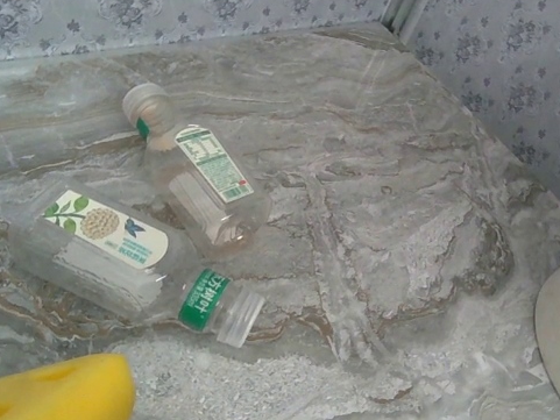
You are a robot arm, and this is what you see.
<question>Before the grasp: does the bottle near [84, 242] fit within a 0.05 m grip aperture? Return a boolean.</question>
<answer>false</answer>
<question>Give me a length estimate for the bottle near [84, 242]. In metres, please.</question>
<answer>0.158</answer>
